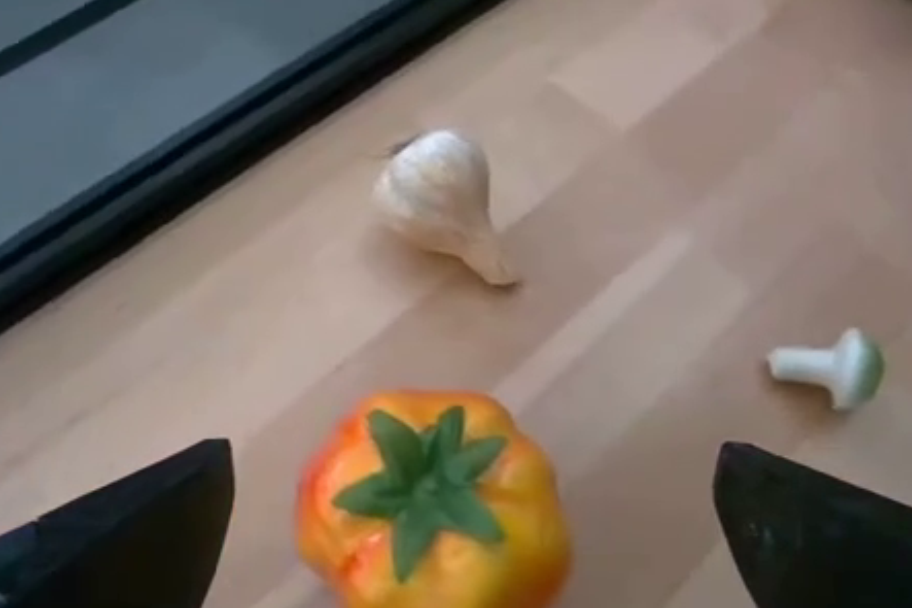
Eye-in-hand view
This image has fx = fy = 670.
- Own-frame vertical TCP shift toward the orange-yellow tomato at (433,522): Down.
- Own-frame vertical TCP shift toward the garlic bulb at (445,190): Up.
- hand lateral shift for the small mushroom at (830,363): Right by 5 inches.
- TCP to the orange-yellow tomato at (433,522) along tool axis: 2 inches.
